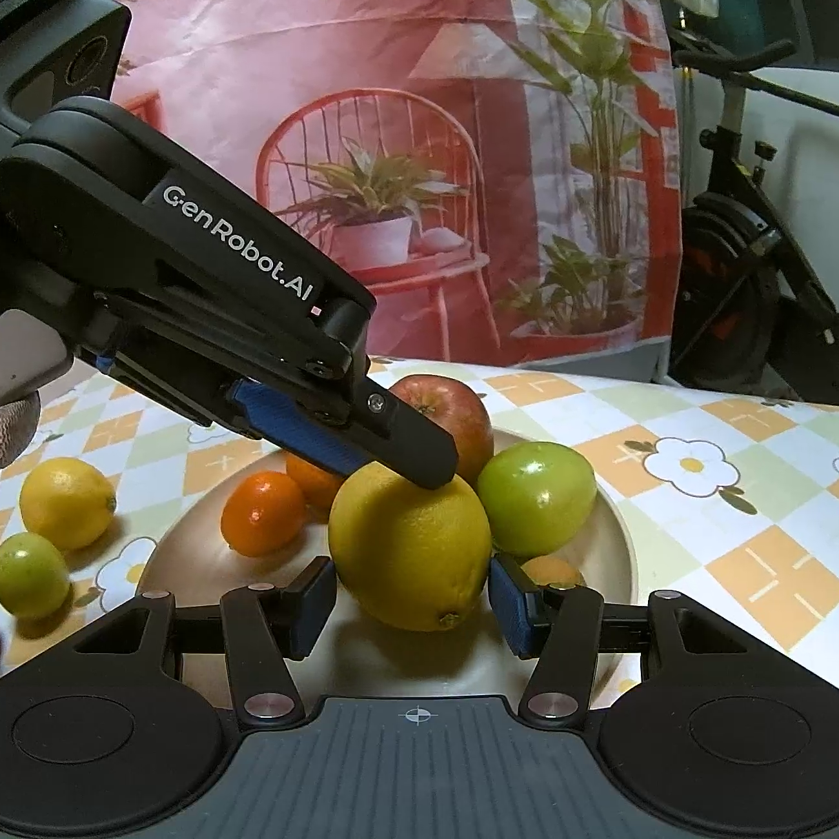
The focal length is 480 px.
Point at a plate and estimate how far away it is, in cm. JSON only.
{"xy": [361, 656], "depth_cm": 16.2}
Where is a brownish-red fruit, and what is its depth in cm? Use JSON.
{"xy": [443, 400], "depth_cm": 19.9}
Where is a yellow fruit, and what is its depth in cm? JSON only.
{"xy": [410, 552], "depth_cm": 12.6}
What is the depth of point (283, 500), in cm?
20.6
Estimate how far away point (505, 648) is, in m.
0.157
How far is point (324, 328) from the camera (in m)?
0.088
